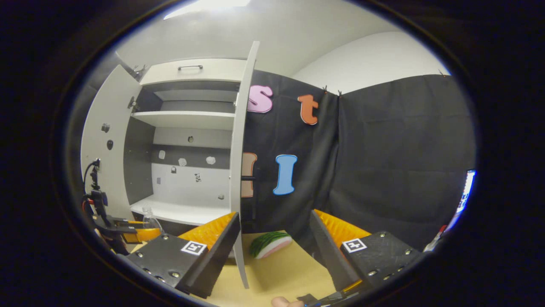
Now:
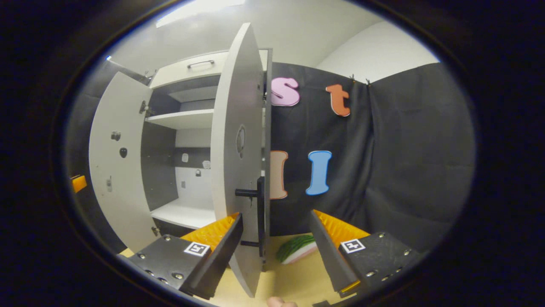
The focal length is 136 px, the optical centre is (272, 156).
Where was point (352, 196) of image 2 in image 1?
[316, 197]
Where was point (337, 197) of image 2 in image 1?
[302, 198]
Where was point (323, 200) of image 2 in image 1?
[289, 200]
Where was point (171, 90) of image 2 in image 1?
[158, 89]
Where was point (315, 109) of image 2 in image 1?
[285, 117]
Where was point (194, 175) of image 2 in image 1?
[170, 171]
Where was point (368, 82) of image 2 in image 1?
[339, 93]
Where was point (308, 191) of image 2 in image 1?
[275, 191]
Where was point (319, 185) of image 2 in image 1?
[285, 186]
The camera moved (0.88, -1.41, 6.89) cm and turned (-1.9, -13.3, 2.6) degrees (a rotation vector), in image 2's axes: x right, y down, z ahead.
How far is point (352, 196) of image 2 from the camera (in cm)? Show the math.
In image 1: (316, 197)
Lens distortion: too large to triangulate
Depth by eye ≈ 82.3 cm
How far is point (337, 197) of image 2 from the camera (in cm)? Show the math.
In image 1: (302, 198)
Lens distortion: too large to triangulate
Depth by eye ≈ 81.5 cm
